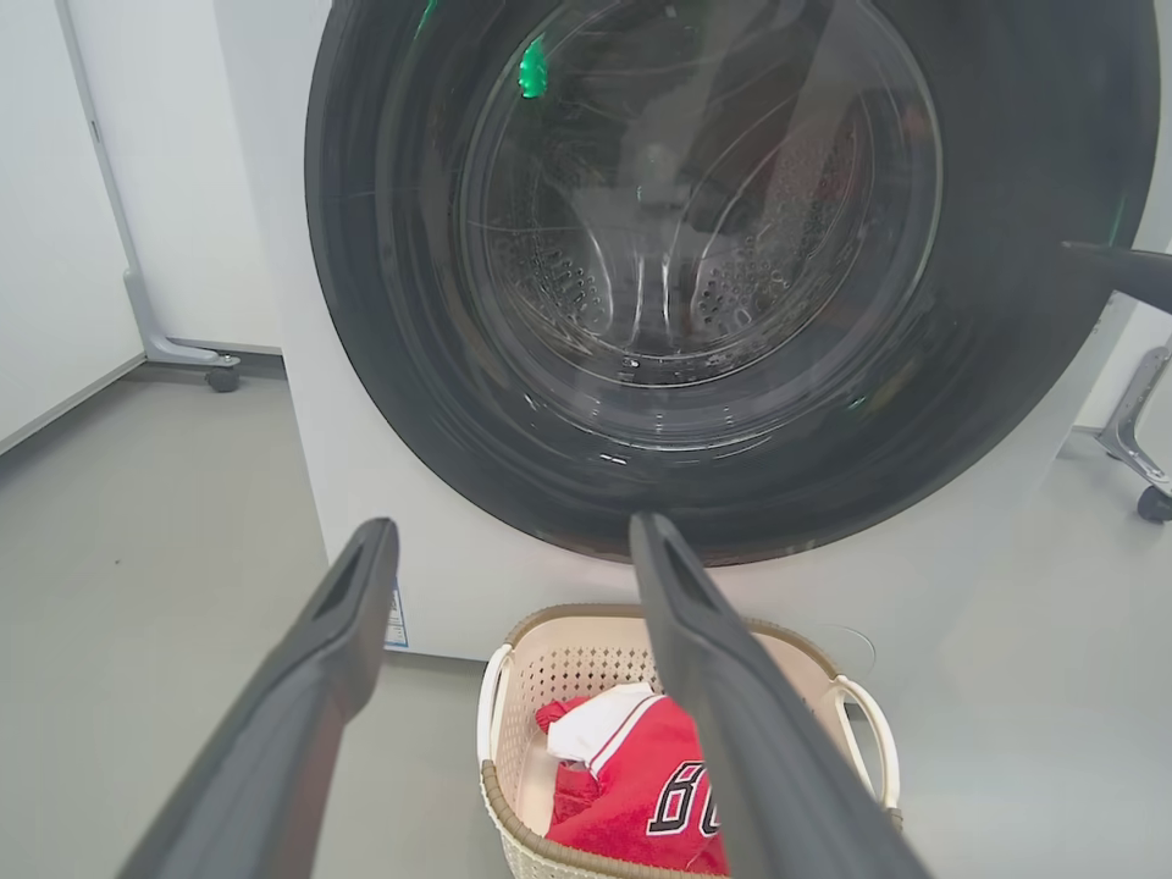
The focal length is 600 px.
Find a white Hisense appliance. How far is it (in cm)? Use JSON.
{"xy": [669, 227], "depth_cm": 41.9}
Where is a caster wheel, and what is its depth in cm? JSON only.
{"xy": [1157, 508], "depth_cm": 86.0}
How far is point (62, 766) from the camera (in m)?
0.53
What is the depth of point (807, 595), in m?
0.49
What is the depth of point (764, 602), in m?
0.51
